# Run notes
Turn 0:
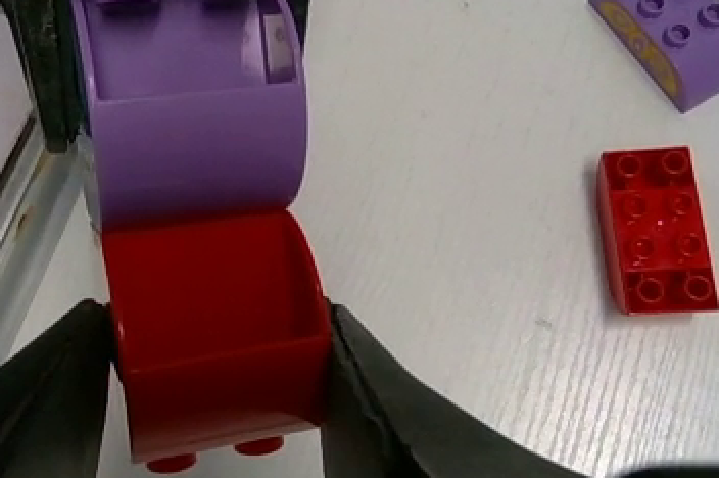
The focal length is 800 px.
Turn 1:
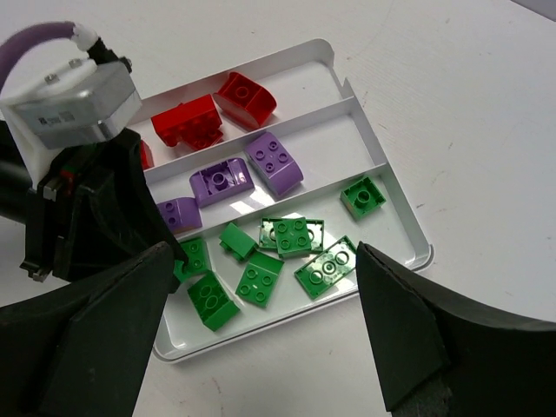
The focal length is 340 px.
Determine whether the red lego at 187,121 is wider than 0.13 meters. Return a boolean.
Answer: false
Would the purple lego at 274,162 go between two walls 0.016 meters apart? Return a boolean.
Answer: false
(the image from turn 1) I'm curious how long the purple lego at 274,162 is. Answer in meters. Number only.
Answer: 0.062
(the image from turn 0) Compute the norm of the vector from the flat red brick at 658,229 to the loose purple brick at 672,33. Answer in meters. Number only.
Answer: 0.082
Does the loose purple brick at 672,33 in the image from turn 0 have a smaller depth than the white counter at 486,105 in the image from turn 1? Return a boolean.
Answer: true
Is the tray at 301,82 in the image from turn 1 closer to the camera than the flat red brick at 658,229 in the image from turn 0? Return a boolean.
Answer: false
